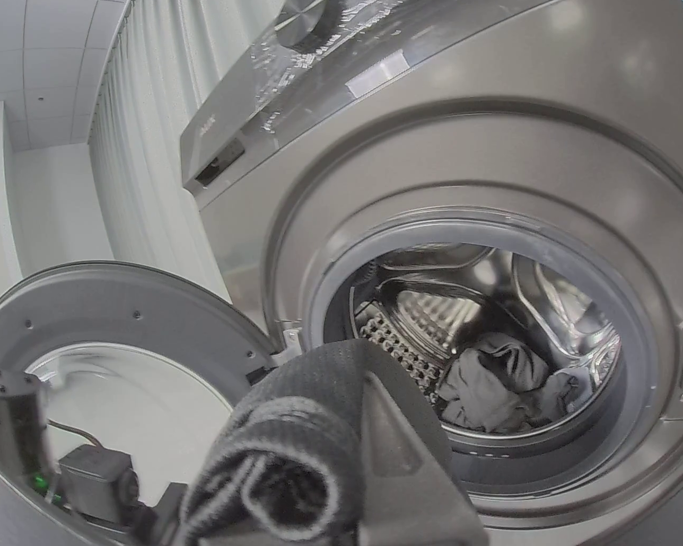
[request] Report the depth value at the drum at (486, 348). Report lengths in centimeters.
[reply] 42.9
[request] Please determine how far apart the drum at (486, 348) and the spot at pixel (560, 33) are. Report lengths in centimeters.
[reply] 44.3
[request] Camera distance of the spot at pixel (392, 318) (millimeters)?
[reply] 596
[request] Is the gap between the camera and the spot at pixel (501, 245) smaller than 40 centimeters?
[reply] Yes.
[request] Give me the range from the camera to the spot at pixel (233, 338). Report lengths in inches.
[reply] 11.8
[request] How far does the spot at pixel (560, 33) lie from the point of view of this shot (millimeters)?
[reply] 84
